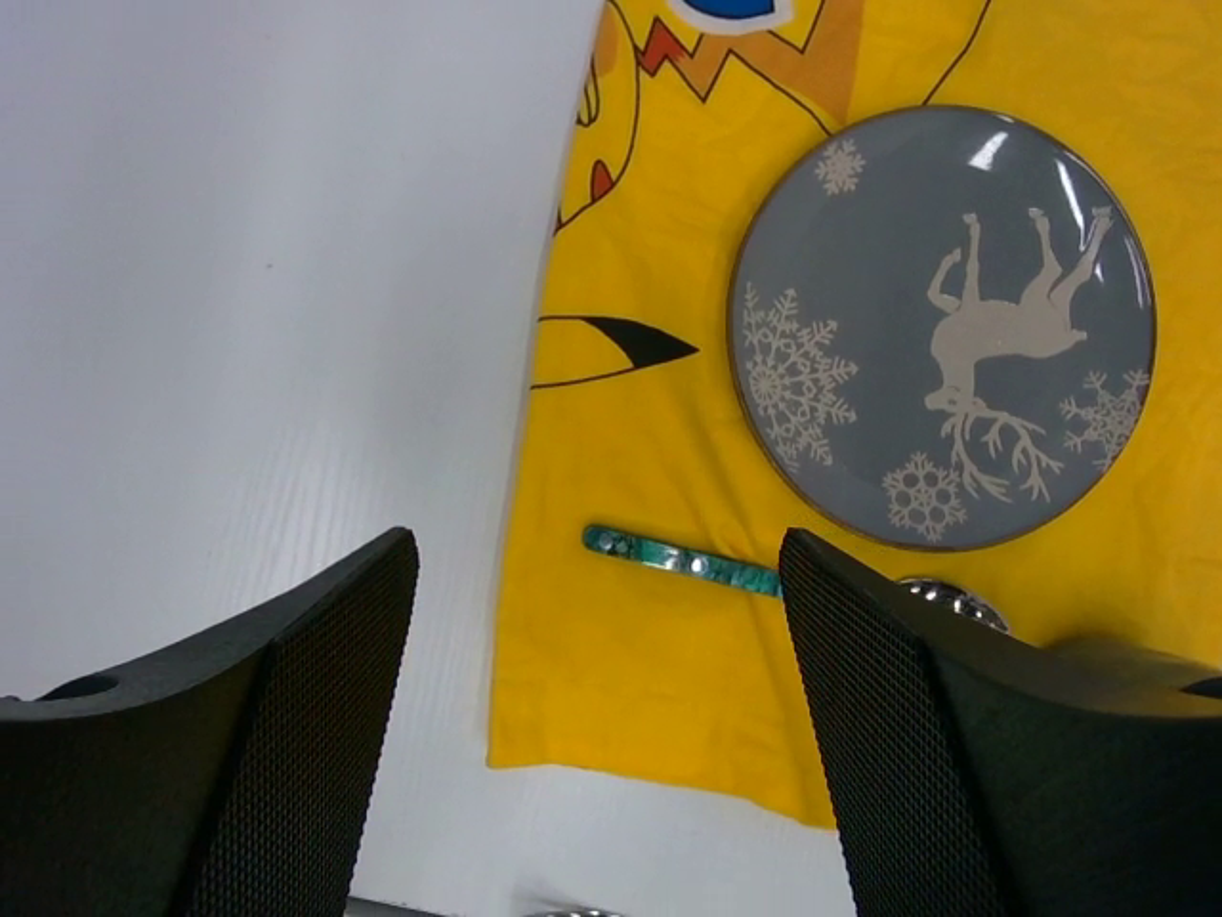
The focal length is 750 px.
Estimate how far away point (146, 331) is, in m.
0.353
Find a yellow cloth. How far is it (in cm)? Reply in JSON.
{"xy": [634, 669], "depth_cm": 36.4}
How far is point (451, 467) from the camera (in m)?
0.361
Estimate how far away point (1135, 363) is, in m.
0.364
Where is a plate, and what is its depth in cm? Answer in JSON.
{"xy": [944, 297], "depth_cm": 37.0}
